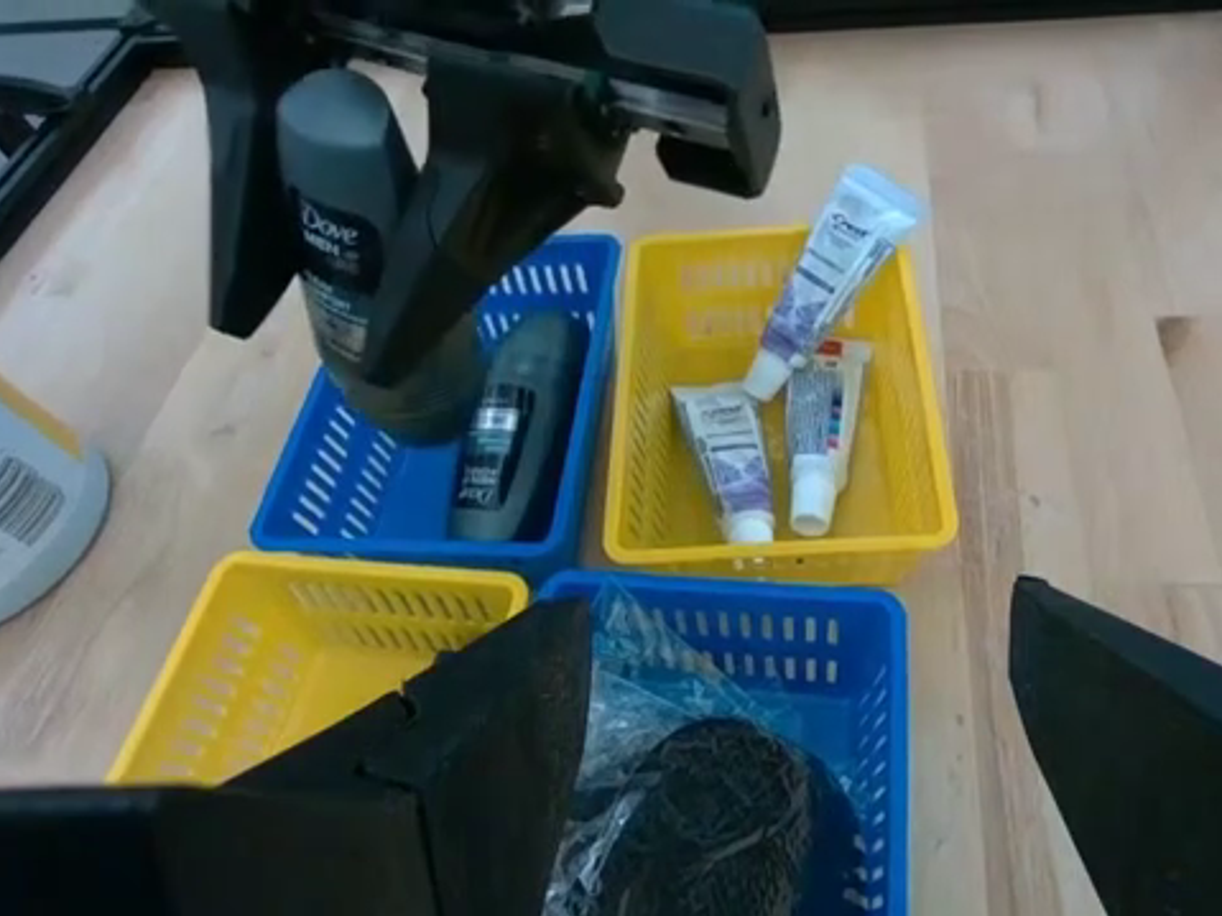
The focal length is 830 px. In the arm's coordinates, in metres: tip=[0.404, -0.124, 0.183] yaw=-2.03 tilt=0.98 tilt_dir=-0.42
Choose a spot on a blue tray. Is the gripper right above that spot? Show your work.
Blue tray: at (381, 470)
Spot straight below the gripper: (789, 836)
Gap right in the picture ≈ -0.166 m
Gap up in the picture ≈ 0.157 m
Picture right, in the arm's axes = (cos(yaw), sin(yaw)) = (cos(-2.03), sin(-2.03)) = (-0.443, -0.896)
Picture up, in the arm's axes = (-sin(yaw), cos(yaw)) = (0.896, -0.443)
Move = gap right * picture right + gap up * picture up = -0.166 * (-0.443, -0.896) + 0.157 * (0.896, -0.443) = (0.214, 0.079) m
Goal = tip + move = (0.404, -0.124) + (0.214, 0.079) = (0.618, -0.045) m
Distance to move = sqrt(0.214^2 + 0.079^2) = 0.228 m
Lined up (within 0.02 m)? 0.228 >= 0.02, so no
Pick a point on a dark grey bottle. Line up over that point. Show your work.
Dark grey bottle: at (330, 205)
Spot straight below the gripper: (789, 836)
Gap right in the picture ≈ -0.099 m
Gap up in the picture ≈ 0.107 m
Picture right, in the arm's axes = (cos(yaw), sin(yaw)) = (cos(-2.03), sin(-2.03)) = (-0.443, -0.896)
Picture up, in the arm's axes = (-sin(yaw), cos(yaw)) = (0.896, -0.443)
Move = gap right * picture right + gap up * picture up = -0.099 * (-0.443, -0.896) + 0.107 * (0.896, -0.443) = (0.140, 0.041) m
Goal = tip + move = (0.404, -0.124) + (0.140, 0.041) = (0.544, -0.083) m
Distance to move = sqrt(0.140^2 + 0.041^2) = 0.146 m
Lined up before moving (within 0.02 m)? 0.146 >= 0.02, so no
